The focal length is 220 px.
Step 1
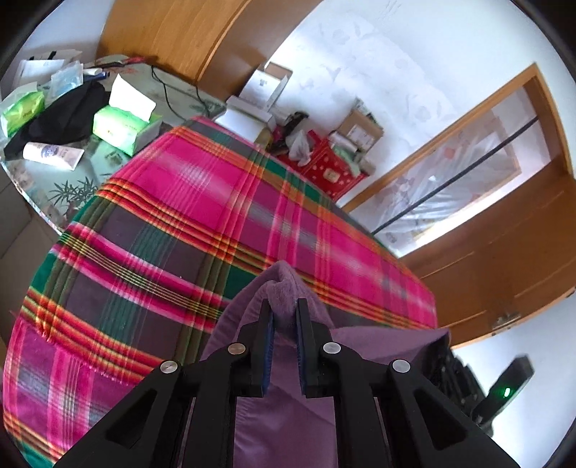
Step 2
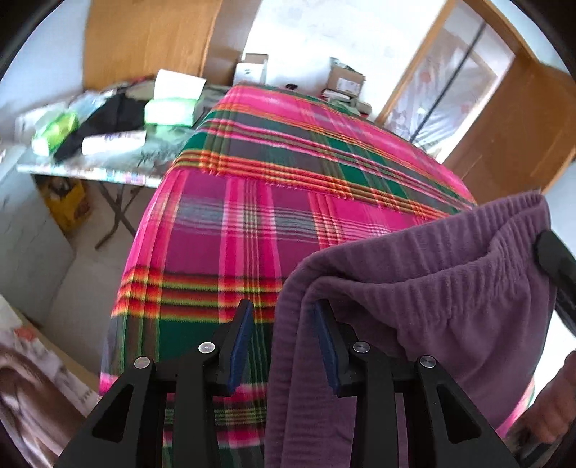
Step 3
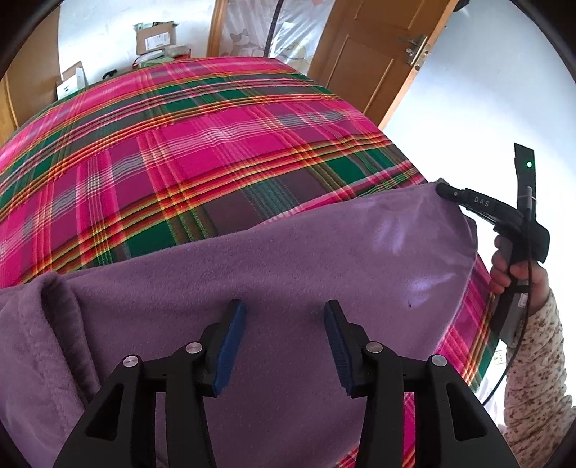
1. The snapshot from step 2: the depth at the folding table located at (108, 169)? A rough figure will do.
0.30 m from the camera.
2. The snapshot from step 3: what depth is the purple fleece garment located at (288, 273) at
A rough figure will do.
The camera is 0.13 m from the purple fleece garment located at (288, 273).
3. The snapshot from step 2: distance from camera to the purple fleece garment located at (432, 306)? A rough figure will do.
Maybe 0.09 m.
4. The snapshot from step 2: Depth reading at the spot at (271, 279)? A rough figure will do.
Its depth is about 0.15 m.
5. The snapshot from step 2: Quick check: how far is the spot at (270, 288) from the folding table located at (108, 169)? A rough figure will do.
It comes to 0.40 m.
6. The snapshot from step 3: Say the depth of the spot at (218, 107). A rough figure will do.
0.23 m.
